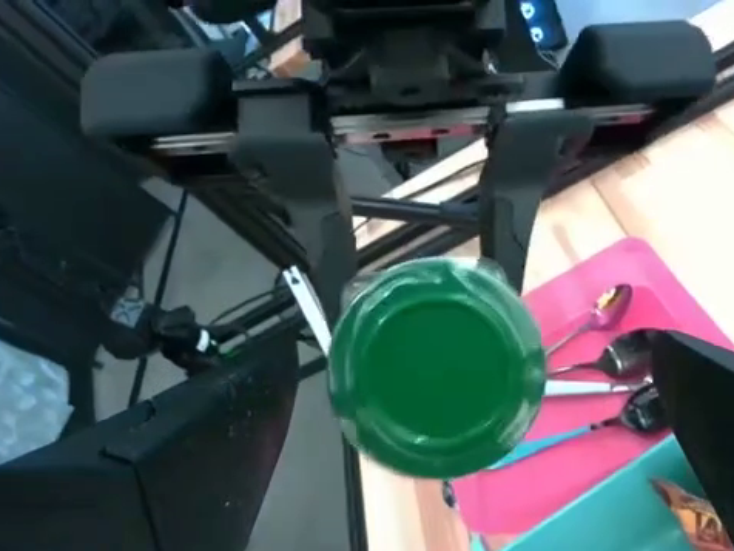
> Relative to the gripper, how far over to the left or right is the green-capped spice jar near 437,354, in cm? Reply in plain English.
The side offset from the fingertips to the green-capped spice jar near 437,354 works out to 1.1 centimeters to the left.
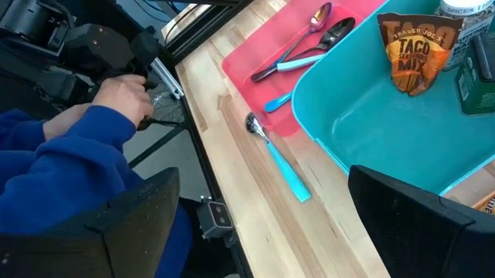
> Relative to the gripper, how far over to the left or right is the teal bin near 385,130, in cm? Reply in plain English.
The side offset from the fingertips to the teal bin near 385,130 works out to 18.1 centimeters to the right.
